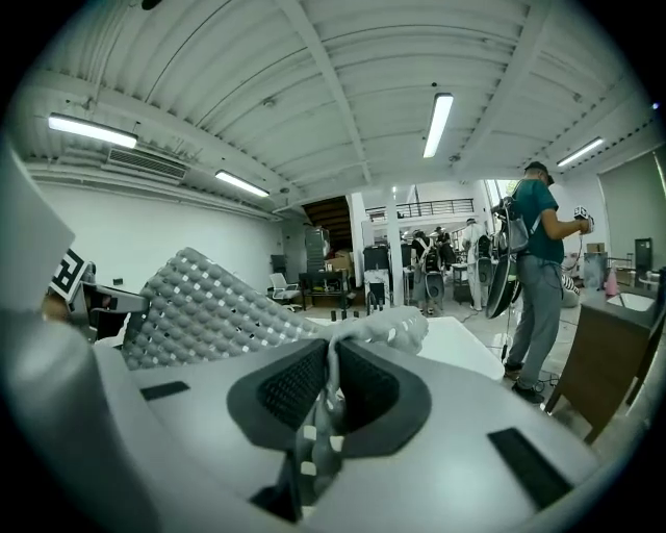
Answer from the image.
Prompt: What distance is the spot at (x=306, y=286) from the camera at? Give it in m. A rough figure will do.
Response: 3.91 metres

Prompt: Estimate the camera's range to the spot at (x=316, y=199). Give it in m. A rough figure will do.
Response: 3.70 metres

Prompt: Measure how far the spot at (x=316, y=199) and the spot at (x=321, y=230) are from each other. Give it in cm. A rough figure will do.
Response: 79 centimetres

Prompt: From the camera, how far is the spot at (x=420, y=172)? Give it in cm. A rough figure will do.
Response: 291 centimetres

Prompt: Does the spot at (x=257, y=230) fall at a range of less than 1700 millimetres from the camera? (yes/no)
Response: no

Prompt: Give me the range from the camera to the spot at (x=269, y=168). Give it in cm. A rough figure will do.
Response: 250 centimetres

